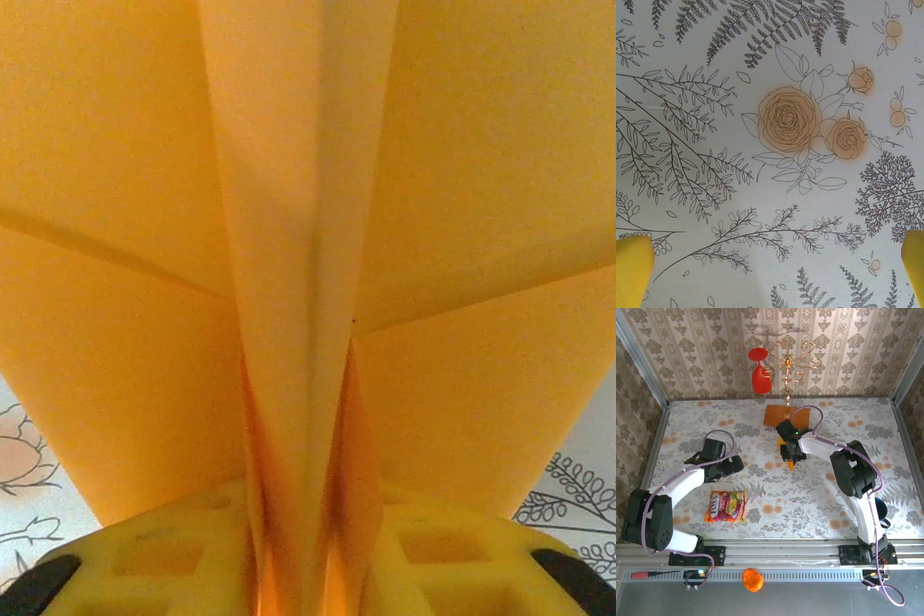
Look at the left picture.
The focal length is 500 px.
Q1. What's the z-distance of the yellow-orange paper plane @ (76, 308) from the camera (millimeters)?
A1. 82

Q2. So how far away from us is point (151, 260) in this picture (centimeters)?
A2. 8.1

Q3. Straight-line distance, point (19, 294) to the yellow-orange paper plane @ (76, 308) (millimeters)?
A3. 10

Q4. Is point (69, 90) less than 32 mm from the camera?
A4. No.

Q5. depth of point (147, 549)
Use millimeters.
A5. 67

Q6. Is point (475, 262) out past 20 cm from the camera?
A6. No.

